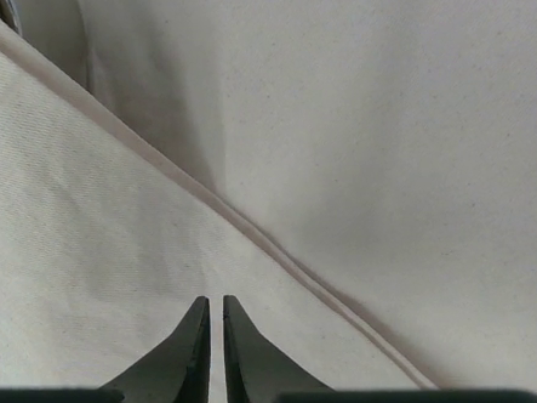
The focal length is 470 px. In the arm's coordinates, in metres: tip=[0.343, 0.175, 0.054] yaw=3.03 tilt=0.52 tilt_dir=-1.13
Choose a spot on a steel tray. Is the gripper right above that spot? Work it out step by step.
Steel tray: at (39, 9)
Where the gripper would land: (240, 265)
Gap right in the picture ≈ -0.049 m
Gap up in the picture ≈ 0.085 m
Picture right, in the arm's axes = (cos(yaw), sin(yaw)) = (cos(3.03), sin(3.03)) = (-0.994, 0.111)
Picture up, in the arm's axes = (-sin(yaw), cos(yaw)) = (-0.111, -0.994)
Move = gap right × picture right + gap up × picture up = -0.049 × (-0.994, 0.111) + 0.085 × (-0.111, -0.994) = (0.039, -0.090) m
Goal = tip + move = (0.343, 0.175) + (0.039, -0.090) = (0.382, 0.085) m
Length of the move = √(0.039² + (-0.090)²) = 0.098 m
Lined up (within 0.02 m)? 0.098 ≥ 0.02, so no
